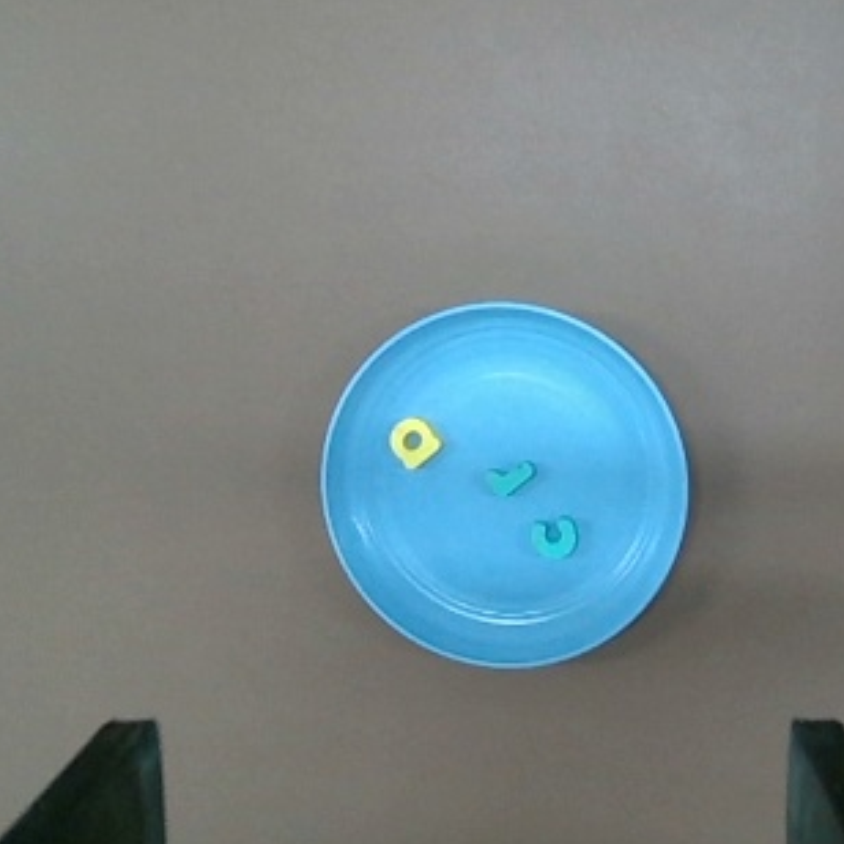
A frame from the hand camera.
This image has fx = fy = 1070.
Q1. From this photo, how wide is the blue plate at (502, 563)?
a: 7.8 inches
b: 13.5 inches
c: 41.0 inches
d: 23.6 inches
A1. a

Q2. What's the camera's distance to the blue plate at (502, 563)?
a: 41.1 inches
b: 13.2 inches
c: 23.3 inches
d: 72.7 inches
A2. c

